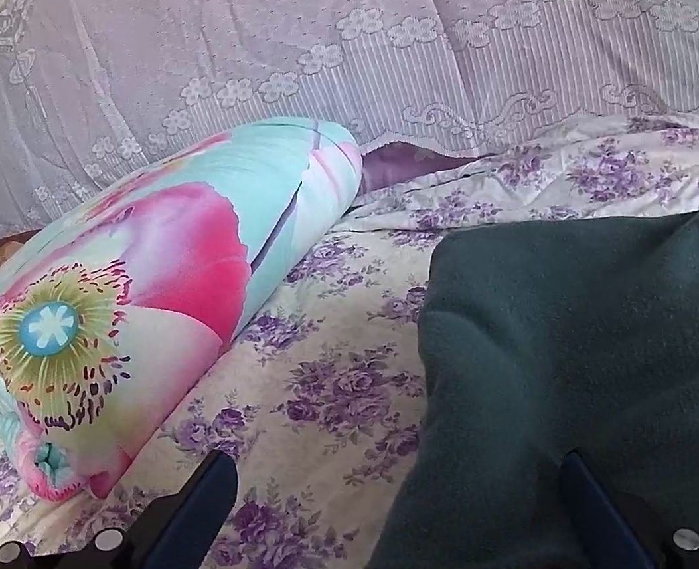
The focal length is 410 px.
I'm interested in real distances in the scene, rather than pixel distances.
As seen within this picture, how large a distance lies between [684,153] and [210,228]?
397 mm

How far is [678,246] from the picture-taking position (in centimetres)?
11.8

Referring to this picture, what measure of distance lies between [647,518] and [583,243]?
0.388 ft

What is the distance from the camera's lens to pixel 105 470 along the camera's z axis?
0.546 feet

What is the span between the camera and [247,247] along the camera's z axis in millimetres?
284

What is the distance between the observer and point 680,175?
0.854 feet

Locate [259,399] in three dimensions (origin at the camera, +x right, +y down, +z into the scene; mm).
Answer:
(-55, 67, 234)

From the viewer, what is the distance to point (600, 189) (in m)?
0.300

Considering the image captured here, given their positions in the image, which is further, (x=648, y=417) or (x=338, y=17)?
(x=338, y=17)

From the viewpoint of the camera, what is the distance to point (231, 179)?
307 millimetres

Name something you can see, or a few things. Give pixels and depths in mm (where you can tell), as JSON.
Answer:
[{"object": "bedspread", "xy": [302, 406], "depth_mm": 222}, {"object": "rolled quilt", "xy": [136, 306], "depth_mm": 202}, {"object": "white lace cover", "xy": [401, 40]}]

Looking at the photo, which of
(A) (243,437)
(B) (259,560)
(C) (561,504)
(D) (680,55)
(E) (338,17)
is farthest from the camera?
(E) (338,17)

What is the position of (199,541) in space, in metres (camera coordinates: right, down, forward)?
(-0.039, 0.060, 0.080)

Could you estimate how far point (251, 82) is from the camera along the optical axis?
463 millimetres

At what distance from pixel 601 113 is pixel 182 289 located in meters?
0.408

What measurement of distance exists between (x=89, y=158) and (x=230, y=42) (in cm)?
33.5

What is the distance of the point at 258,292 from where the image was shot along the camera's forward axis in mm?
301

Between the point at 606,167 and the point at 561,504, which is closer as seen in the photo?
the point at 561,504
